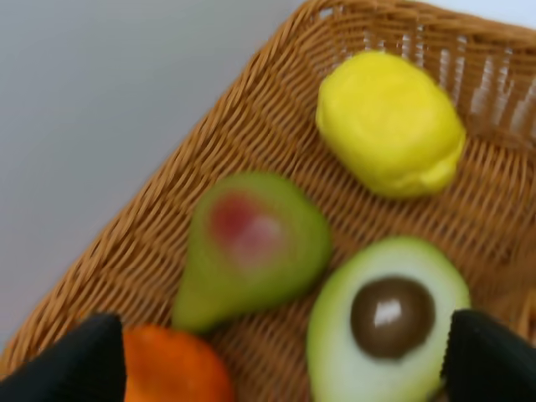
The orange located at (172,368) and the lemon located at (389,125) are 13.9 centimeters apart.
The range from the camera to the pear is 20.9 centimeters.
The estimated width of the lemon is 7.5 centimeters.
